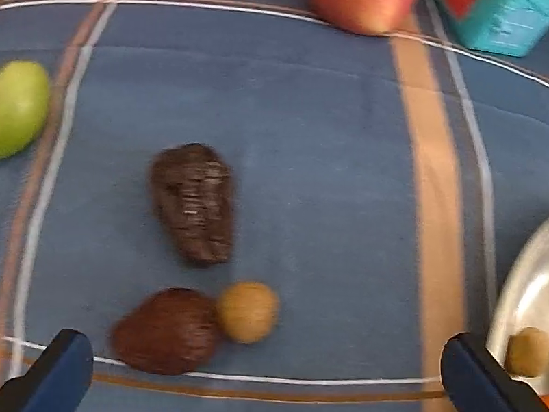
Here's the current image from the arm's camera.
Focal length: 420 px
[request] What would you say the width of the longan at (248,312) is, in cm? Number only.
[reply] 2.5
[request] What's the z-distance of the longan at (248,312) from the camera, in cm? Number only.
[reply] 16.3
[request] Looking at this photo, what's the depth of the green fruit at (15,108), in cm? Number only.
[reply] 18.1
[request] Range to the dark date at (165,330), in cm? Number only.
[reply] 15.2
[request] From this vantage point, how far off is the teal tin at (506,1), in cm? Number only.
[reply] 22.8
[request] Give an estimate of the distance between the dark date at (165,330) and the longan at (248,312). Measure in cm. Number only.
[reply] 3.4
